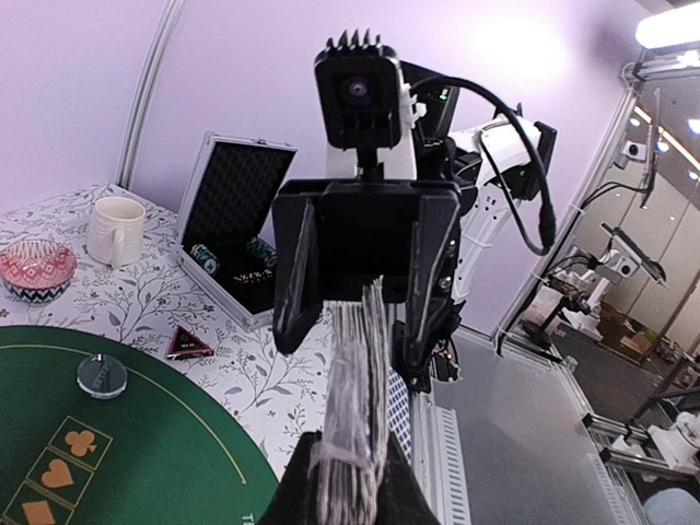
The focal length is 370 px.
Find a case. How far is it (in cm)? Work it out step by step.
Pixel: (238, 174)
Edge pixels: (219, 306), (243, 138)
Apparent span = √((243 - 219)² + (306 - 138)²) = 170 px
True span ≈ 27.5 cm
Depth = focal length · true span / apparent span = 370 · 27.5 / 170 = 59.9 cm
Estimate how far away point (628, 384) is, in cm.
309.9
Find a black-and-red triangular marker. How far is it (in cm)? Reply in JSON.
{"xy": [186, 345], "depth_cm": 45.1}
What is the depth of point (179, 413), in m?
0.360
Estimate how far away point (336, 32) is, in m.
0.673
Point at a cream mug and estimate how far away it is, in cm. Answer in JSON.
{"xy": [115, 234], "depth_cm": 48.7}
